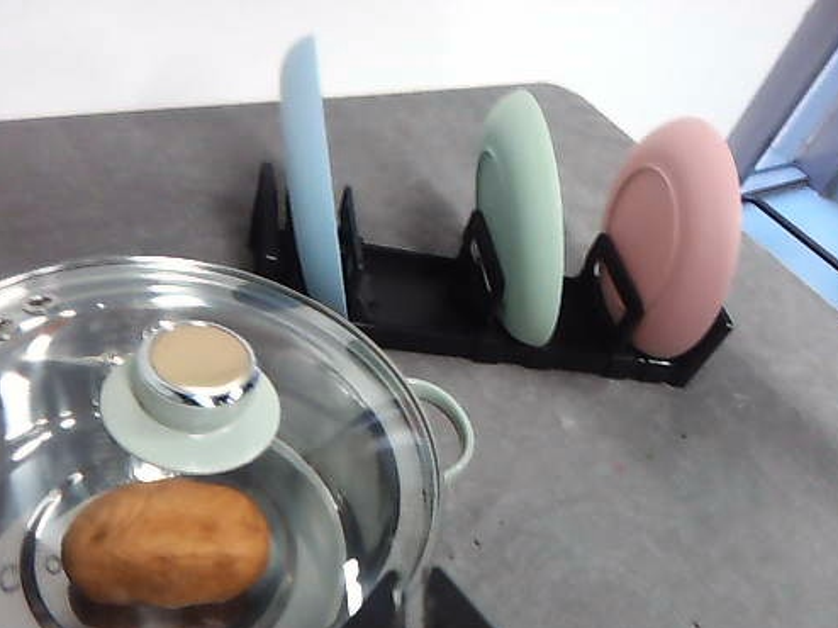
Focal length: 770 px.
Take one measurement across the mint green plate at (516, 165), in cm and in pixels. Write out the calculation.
Real span: about 19.5 cm
Opposite edges: (505, 95), (536, 344)
Span in pixels = sqrt((536 - 505)^2 + (344 - 95)^2) = 251 px
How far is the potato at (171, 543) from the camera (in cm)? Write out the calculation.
Real span: about 9.3 cm
Opposite edges: (63, 543), (268, 543)
Span in pixels = 268 - 63 = 205 px
Distance = focal length * real span / span in pixels = 770 * 9.3 / 205 = 34.9 cm
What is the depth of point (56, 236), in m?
0.603
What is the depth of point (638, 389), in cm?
70.3
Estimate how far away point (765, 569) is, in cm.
59.8
